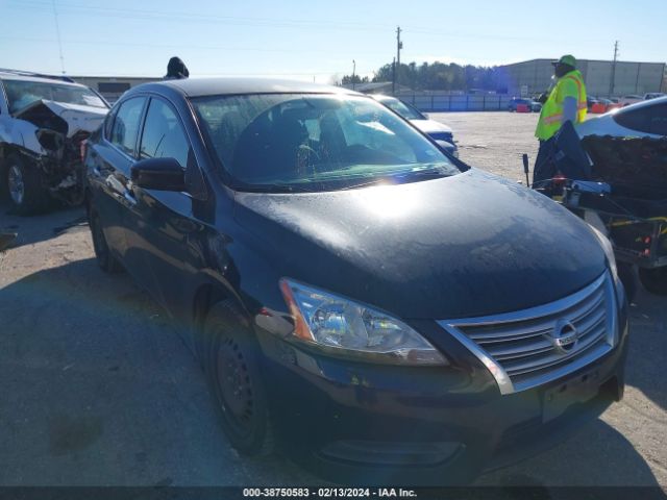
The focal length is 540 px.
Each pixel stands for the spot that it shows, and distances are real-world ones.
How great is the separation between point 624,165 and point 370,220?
11.6 ft

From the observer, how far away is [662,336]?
12.5ft

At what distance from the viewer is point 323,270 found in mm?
2064

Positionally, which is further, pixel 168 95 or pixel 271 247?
pixel 168 95

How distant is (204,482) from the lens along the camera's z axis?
7.93 feet

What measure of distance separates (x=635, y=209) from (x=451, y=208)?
263 cm

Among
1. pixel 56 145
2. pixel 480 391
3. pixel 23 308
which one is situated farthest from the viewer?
pixel 56 145

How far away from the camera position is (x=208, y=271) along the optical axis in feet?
8.36

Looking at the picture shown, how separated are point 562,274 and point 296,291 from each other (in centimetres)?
108

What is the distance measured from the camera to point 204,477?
8.04 ft

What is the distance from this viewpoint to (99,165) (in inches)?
179

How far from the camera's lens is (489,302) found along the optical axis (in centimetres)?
197

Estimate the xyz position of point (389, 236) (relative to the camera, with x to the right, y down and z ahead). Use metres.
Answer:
(0.24, -0.05, 2.27)

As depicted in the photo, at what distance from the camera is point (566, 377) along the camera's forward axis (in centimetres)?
204

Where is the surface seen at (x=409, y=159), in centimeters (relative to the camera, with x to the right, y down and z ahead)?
(47, -56, 336)

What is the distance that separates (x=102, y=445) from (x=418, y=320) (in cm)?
180

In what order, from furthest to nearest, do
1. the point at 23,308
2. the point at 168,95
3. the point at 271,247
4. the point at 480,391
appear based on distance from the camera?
the point at 23,308, the point at 168,95, the point at 271,247, the point at 480,391

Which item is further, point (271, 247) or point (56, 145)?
point (56, 145)

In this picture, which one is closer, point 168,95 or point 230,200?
point 230,200

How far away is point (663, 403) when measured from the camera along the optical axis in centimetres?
301

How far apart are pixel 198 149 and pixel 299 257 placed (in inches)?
42.9

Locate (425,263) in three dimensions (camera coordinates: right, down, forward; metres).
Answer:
(0.36, 0.05, 2.11)

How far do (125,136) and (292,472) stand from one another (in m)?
2.91
